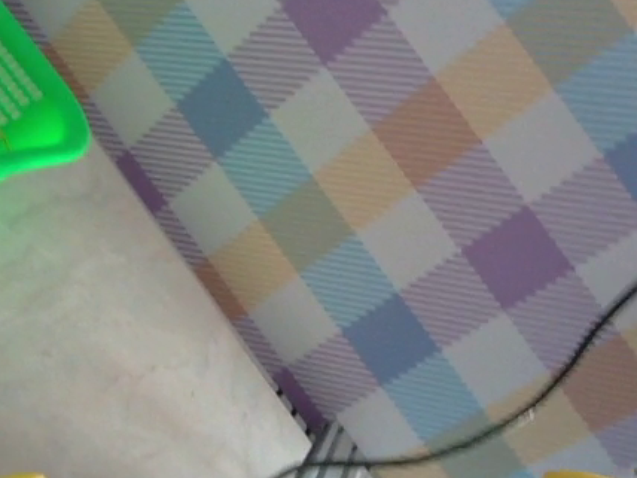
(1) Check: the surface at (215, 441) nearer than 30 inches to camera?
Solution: yes
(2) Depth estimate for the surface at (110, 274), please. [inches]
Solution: The surface at (110, 274) has a depth from the camera of 21.3 inches.
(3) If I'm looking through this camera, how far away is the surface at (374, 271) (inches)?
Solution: The camera is separated from the surface at (374, 271) by 27.9 inches.
